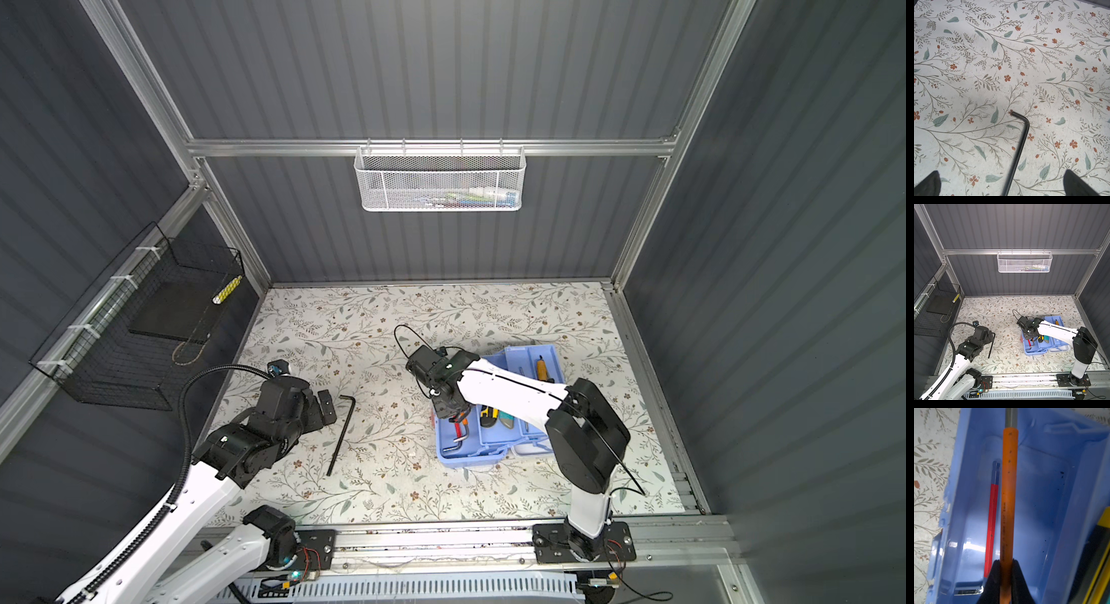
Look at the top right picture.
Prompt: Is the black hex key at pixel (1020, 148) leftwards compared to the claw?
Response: No

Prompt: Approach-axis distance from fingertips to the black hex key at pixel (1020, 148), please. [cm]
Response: 12.7

